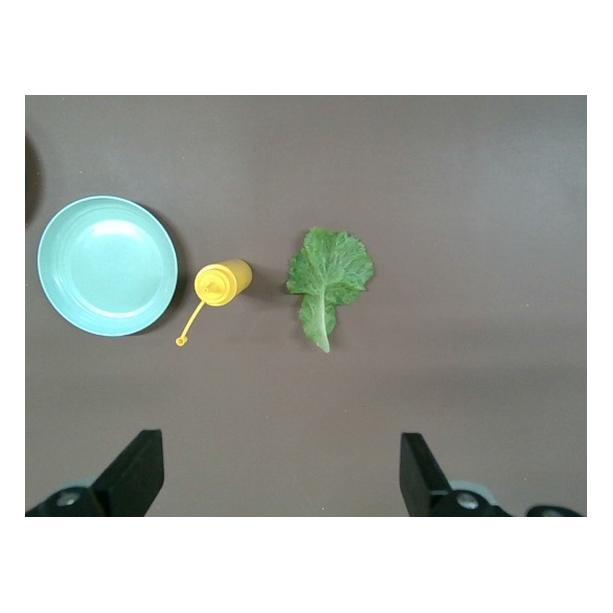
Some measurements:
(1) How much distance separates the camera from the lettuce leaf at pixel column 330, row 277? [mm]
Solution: 573 mm
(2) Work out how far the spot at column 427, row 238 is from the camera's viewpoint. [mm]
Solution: 580 mm
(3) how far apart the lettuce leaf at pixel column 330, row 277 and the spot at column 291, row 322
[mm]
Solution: 92 mm
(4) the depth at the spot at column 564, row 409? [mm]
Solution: 621 mm
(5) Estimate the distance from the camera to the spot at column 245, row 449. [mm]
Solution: 643 mm
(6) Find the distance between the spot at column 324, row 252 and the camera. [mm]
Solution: 571 mm
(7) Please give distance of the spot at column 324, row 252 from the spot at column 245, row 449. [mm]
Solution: 332 mm
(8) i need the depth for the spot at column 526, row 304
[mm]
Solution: 594 mm
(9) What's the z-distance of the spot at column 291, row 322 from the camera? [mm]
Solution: 606 mm
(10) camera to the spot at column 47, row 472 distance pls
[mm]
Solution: 655 mm
